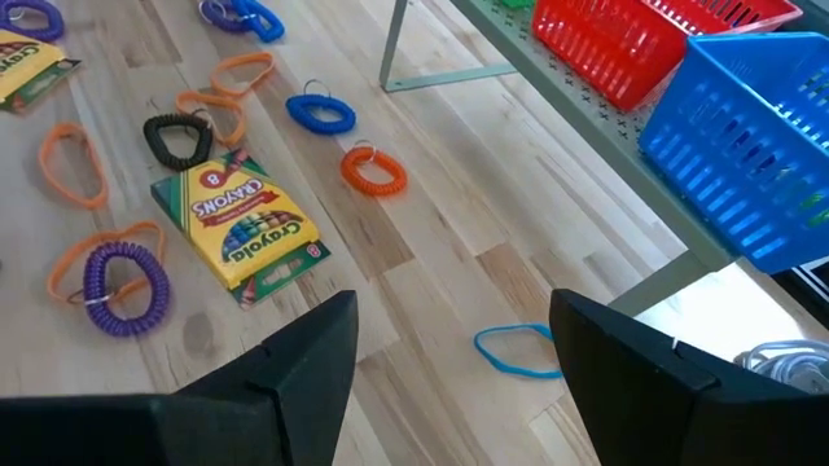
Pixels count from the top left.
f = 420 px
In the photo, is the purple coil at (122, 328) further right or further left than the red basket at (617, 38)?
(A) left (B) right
(A)
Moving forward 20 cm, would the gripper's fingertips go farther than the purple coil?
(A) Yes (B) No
(A)
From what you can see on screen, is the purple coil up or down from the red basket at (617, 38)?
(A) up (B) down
(B)
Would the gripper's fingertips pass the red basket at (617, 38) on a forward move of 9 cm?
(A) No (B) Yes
(A)
